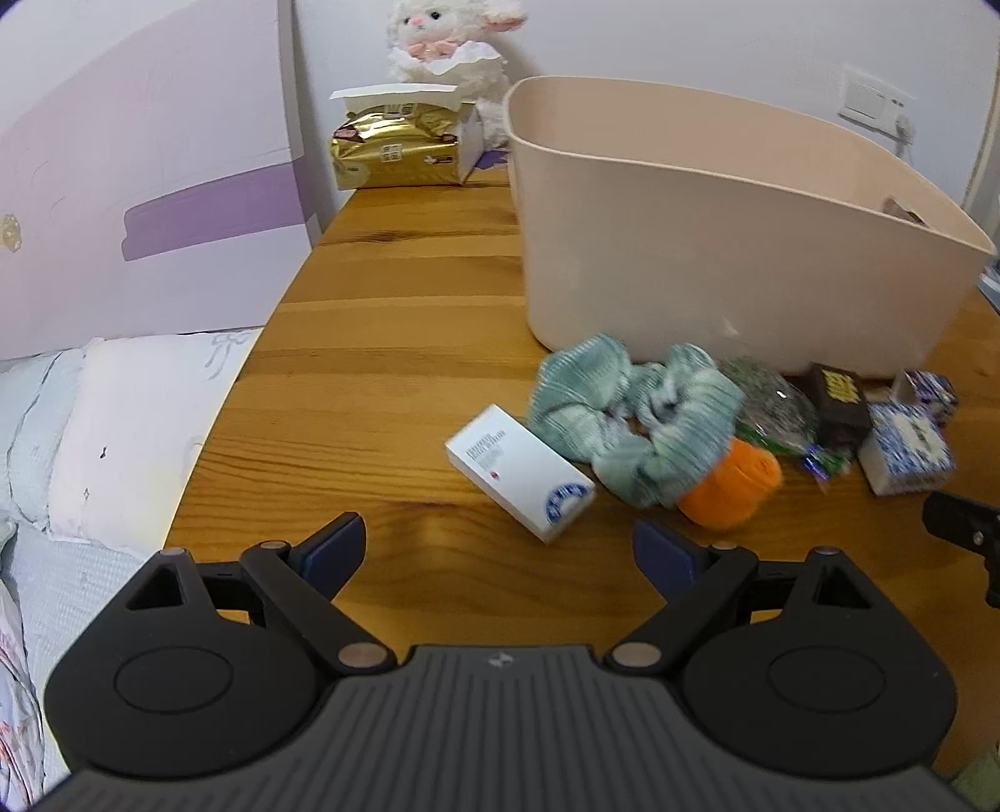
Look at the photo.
Input: How wide does the white box @ (519, 472) measure?
Options: 6.4 cm | 3.2 cm
Output: 3.2 cm
Input: please estimate depth for the beige plastic bin
Options: 51.7 cm | 15.4 cm | 28.2 cm
Output: 15.4 cm
Input: Tell me which of the white plush lamb and the green knitted cloth @ (588, 393) is more distant from the lens.
Options: the green knitted cloth | the white plush lamb
Output: the white plush lamb
Input: Camera-to-white box @ (519, 472) range?
Options: 9.5 cm | 36.9 cm | 18.8 cm | 72.7 cm
Output: 18.8 cm
